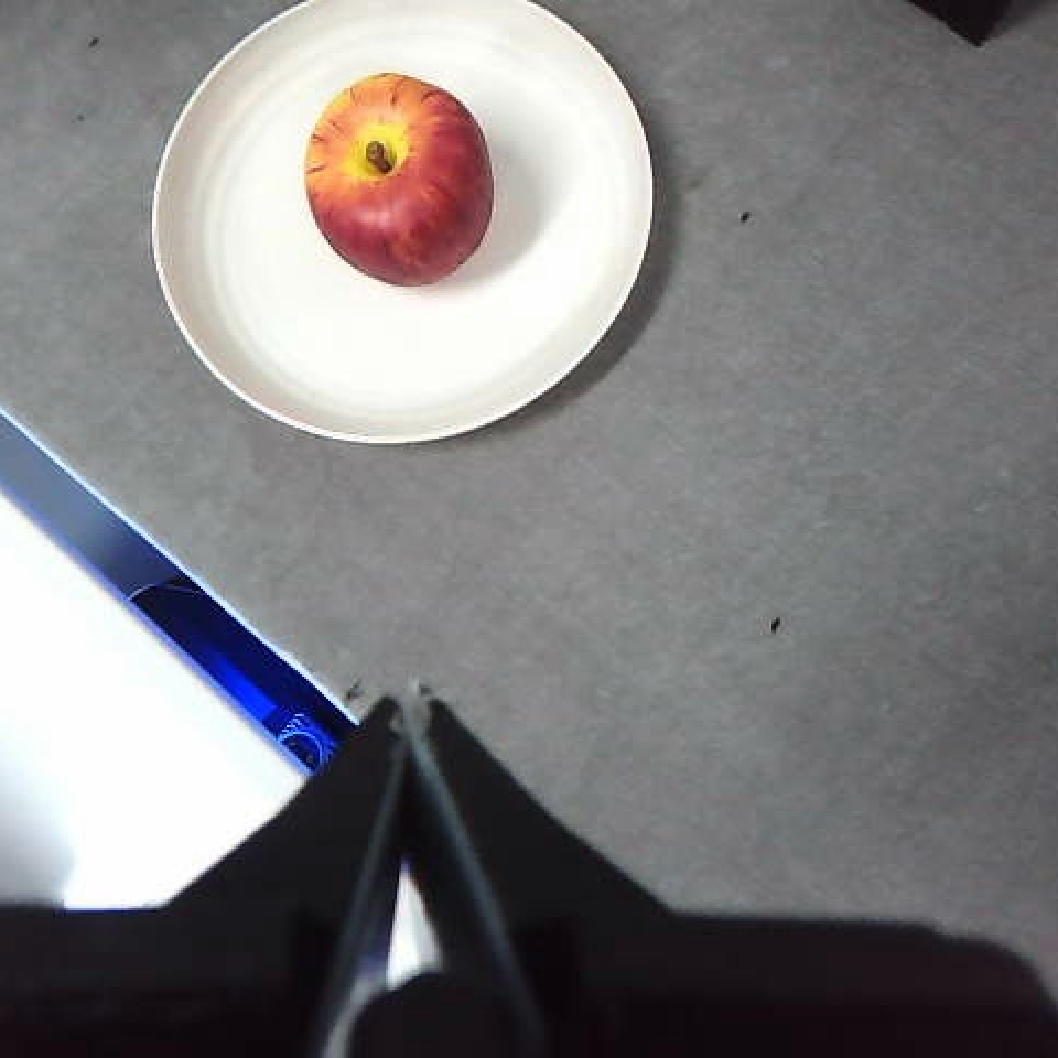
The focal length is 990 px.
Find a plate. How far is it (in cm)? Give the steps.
Location: (355, 358)
Edge pixels: (153, 221), (649, 221)
Span in pixels = 649 - 153 = 496 px
Physical span ≈ 20.2 cm
Distance = focal length * physical span / span in pixels = 990 * 20.2 / 496 = 40.3 cm
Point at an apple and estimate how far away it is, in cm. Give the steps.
Location: (395, 153)
Edge pixels: (327, 106), (472, 251)
Span in pixels = sqrt((472 - 327)^2 + (251 - 106)^2) = 205 px
Physical span ≈ 7.4 cm
Distance = focal length * physical span / span in pixels = 990 * 7.4 / 205 = 35.7 cm
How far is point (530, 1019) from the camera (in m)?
0.061
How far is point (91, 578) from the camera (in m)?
0.407
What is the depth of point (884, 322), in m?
0.389
